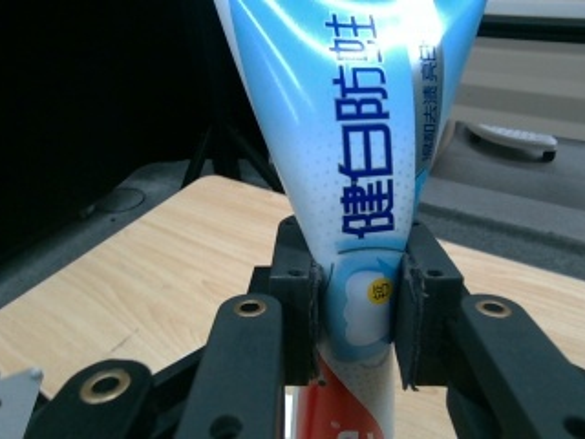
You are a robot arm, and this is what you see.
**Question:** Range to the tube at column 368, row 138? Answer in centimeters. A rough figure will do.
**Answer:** 7 cm

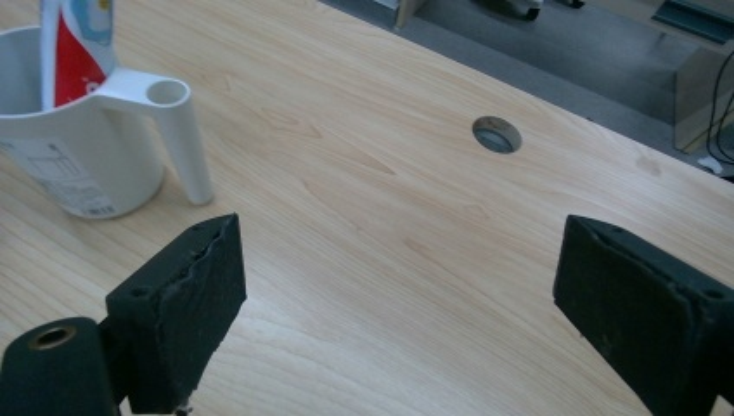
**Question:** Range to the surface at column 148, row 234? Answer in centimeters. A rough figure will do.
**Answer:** 25 cm

